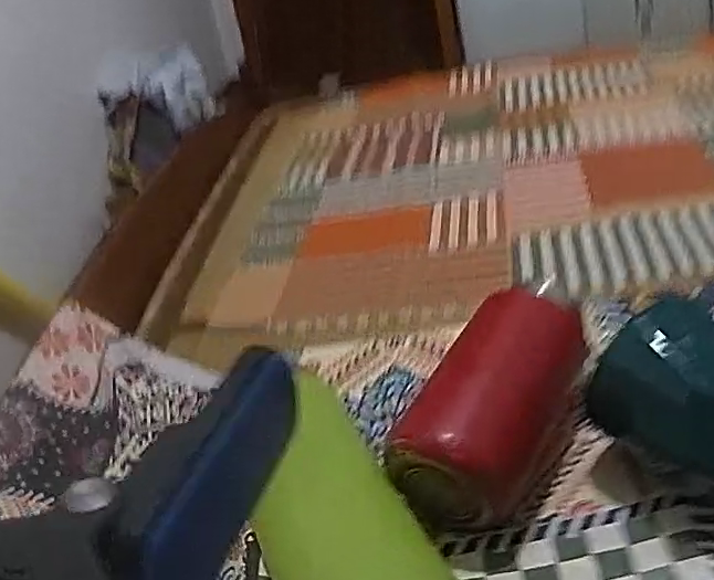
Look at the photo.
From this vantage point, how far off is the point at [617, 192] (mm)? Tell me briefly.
The point at [617, 192] sits about 830 millimeters away.
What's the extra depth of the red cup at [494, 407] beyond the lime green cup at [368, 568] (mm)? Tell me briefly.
I'd say 63 millimeters.
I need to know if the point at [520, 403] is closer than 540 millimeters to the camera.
Yes
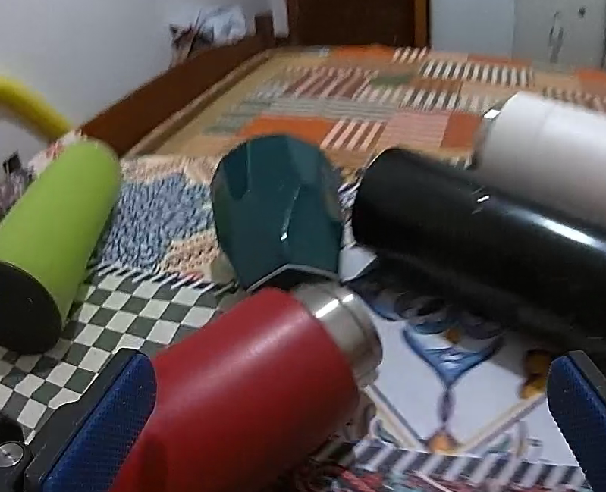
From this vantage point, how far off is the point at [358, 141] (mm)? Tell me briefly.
The point at [358, 141] sits about 826 millimeters away.
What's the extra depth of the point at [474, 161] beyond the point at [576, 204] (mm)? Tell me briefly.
I'd say 41 millimeters.
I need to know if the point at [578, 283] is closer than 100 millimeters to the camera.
No
